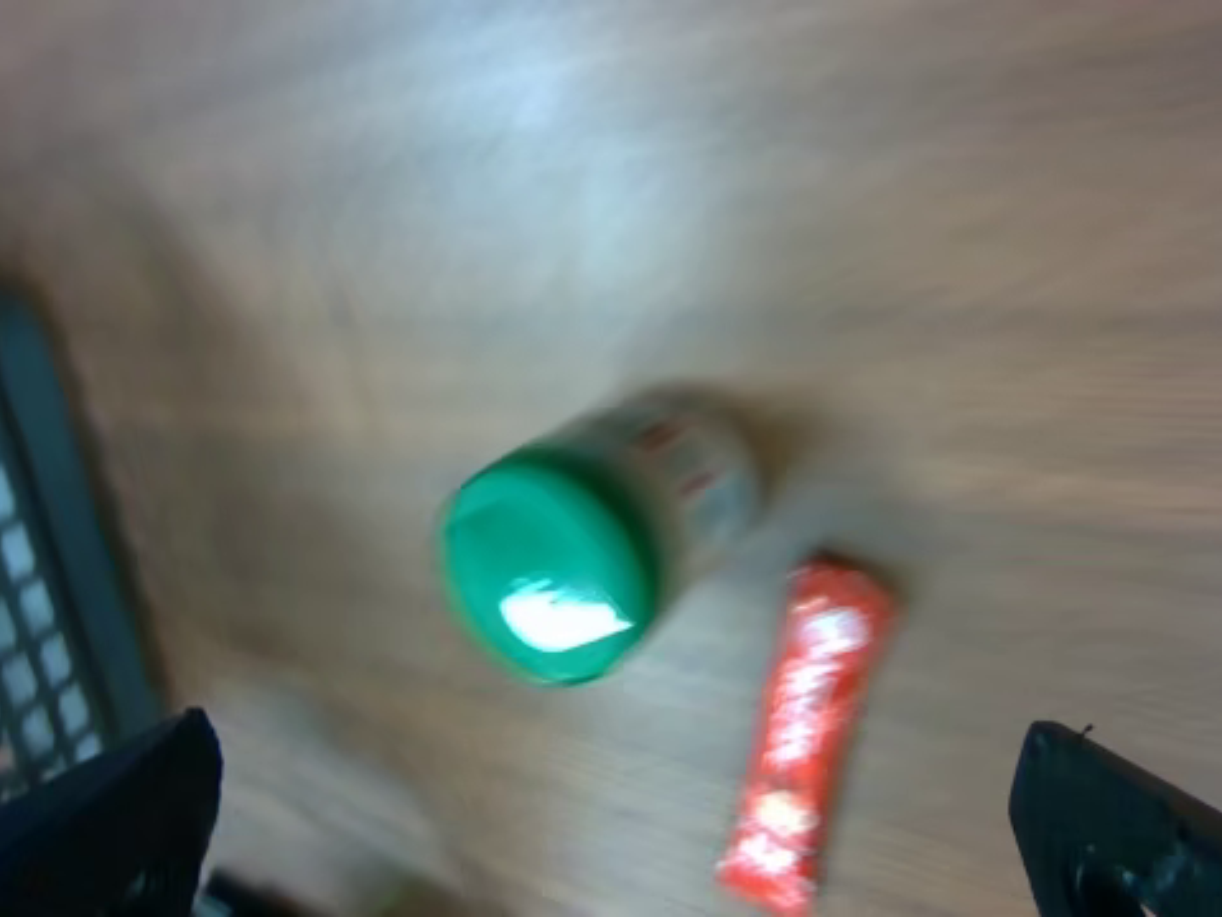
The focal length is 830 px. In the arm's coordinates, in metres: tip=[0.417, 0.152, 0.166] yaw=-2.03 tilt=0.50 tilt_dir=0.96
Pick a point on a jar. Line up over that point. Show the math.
Jar: pixel (609, 510)
Going straight down, the gripper lands at: (909, 387)
Offset right in the image ~ -0.059 m
Offset up in the image ~ -0.023 m
Image right, in the arm's axes = (cos(yaw), sin(yaw)) = (cos(-2.03), sin(-2.03)) = (-0.443, -0.896)
Image up, in the arm's axes = (-sin(yaw), cos(yaw)) = (0.896, -0.443)
Move = offset right * image right + offset up * image up = -0.059 * (-0.443, -0.896) + (-0.023) * (0.896, -0.443) = (0.006, 0.063) m
Goal = tip + move = (0.417, 0.152) + (0.006, 0.063) = (0.423, 0.215) m
Length of the move = sqrt(0.006**2 + 0.063**2) = 0.063 m
Lined up before moving (within 0.02 m)? 0.063 >= 0.02, so no
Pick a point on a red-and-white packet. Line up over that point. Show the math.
Red-and-white packet: pixel (841, 607)
Going straight down, the gripper lands at: (909, 387)
Offset right in the image ~ -0.010 m
Offset up in the image ~ -0.072 m
Image right, in the arm's axes = (cos(yaw), sin(yaw)) = (cos(-2.03), sin(-2.03)) = (-0.443, -0.896)
Image up, in the arm's axes = (-sin(yaw), cos(yaw)) = (0.896, -0.443)
Move = offset right * image right + offset up * image up = -0.010 * (-0.443, -0.896) + (-0.072) * (0.896, -0.443) = (-0.060, 0.041) m
Goal = tip + move = (0.417, 0.152) + (-0.060, 0.041) = (0.357, 0.193) m
Length of the move = sqrt((-0.060)**2 + 0.041**2) = 0.073 m
Lined up before moving (within 0.02 m)? 0.073 >= 0.02, so no
